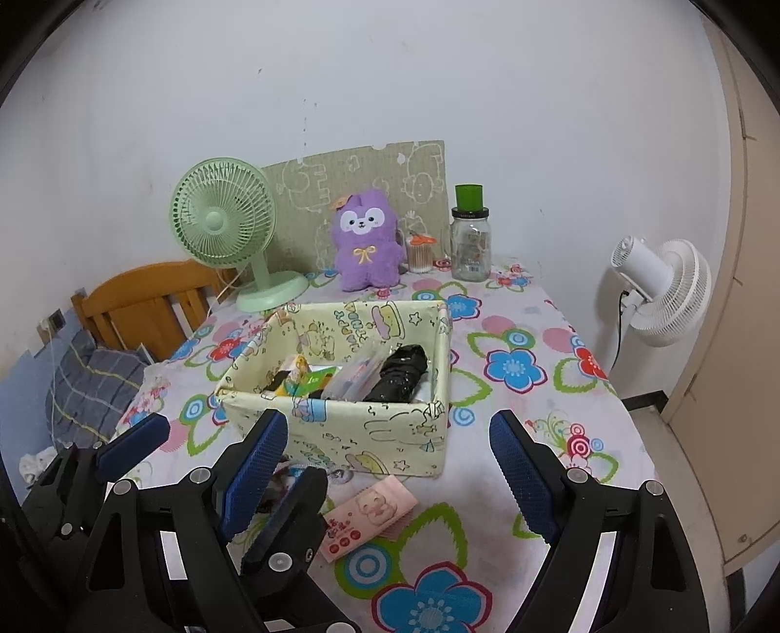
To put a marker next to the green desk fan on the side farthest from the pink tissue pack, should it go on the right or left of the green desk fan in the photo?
Left
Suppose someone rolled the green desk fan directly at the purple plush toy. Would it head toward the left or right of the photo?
Right
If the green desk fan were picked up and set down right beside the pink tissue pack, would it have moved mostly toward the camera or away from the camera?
Toward the camera
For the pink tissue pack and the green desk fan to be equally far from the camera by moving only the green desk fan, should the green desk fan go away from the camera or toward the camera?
Toward the camera
